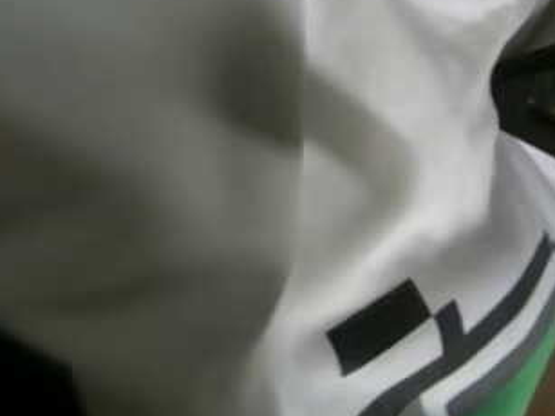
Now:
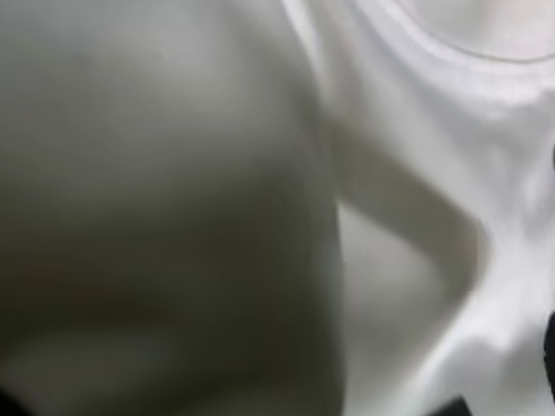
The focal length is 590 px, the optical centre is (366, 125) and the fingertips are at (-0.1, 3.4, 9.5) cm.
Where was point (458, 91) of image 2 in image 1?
[422, 3]
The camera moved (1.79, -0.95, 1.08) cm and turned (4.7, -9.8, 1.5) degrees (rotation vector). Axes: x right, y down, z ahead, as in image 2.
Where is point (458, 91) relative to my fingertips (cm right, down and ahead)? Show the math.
Match in image 1: (422, 3)
Lens distortion: small
Without the rotation = (422, 3) rotated by (-4.7, 9.8, -1.5) degrees = (522, 47)
Parallax in x = 522 − 458 = 64 px
Pixels from centre = 522 − 366 = 156 px
Depth = (focal length × move right − pixels from centre × move ahead) / parallax = (590 × 1.79 − 156 × 1.08) / 64 = (1056.1 − 168.48) / 64 = 887.62 / 64 = 13.9 cm
Right of the camera = (x − centre x) × depth / focal length = (458 − 366) × 13.9 / 590 = 2.2 cm
Down from the camera = (y − centre y) × depth / focal length = (91 − 125) × 13.9 / 590 = -0.8 cm
From the fingertips = (right, down, depth) − fingertips = (2.2, -0.8, 13.9) − (-0.1, 3.4, 9.5) = (2.3, -4.2, 4.4) cm
If I closed now, would that point be between the fingertips? no
